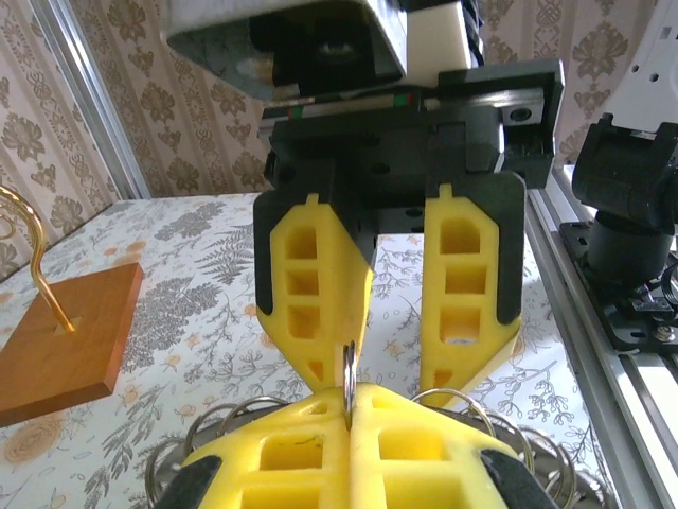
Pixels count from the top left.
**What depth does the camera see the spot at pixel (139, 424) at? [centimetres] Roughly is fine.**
Somewhere near 34 centimeters.

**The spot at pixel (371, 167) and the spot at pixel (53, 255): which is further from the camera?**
Farther: the spot at pixel (53, 255)

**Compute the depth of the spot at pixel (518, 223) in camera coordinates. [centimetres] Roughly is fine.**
Depth: 11 centimeters.

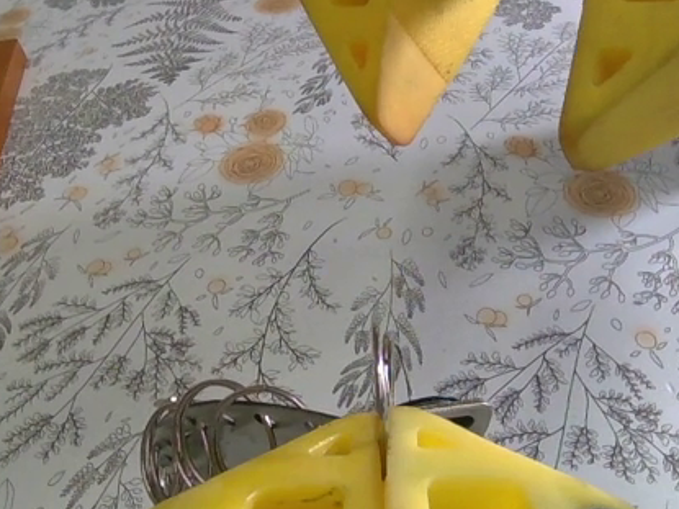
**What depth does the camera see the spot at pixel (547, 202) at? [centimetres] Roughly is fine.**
Somewhere near 34 centimeters.

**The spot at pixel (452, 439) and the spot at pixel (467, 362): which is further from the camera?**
Farther: the spot at pixel (467, 362)

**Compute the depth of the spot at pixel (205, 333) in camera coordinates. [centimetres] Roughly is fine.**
Depth: 30 centimeters.

